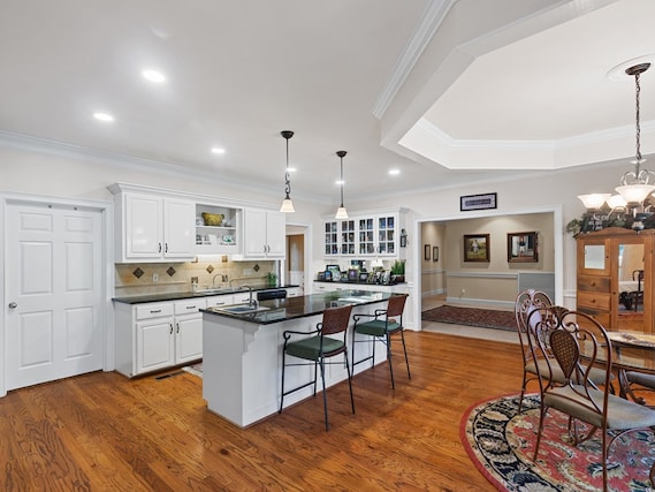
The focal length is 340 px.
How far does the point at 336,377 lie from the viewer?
387cm

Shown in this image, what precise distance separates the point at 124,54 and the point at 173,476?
2.72m

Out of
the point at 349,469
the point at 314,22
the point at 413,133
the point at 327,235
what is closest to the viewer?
the point at 314,22

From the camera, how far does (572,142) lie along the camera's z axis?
4388 millimetres

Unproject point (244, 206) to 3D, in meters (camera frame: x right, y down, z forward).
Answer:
(-1.33, -0.62, 5.45)

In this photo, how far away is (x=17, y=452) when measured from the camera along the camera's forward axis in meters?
2.44

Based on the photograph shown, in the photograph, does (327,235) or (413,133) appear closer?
(413,133)

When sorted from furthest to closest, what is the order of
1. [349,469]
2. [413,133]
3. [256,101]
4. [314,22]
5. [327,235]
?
[327,235] → [413,133] → [256,101] → [349,469] → [314,22]

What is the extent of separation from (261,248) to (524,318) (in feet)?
12.8

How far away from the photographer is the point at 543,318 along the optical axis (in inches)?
122

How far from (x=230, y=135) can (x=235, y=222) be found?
7.08 ft

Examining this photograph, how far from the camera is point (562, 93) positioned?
300 centimetres

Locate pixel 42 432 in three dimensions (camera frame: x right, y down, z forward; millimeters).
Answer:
(-2315, 1511, 2697)

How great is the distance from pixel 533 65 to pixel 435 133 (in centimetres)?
148

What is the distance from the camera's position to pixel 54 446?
2.51 m

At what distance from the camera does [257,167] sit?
493cm

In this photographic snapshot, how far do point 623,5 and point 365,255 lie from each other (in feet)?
16.9

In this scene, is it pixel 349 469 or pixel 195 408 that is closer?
pixel 349 469

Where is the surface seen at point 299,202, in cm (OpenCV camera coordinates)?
(-57, -88, 692)

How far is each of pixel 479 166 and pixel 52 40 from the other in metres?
4.42

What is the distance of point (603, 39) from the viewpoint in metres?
2.22

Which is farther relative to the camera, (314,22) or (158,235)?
(158,235)

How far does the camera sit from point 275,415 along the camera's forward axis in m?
3.07
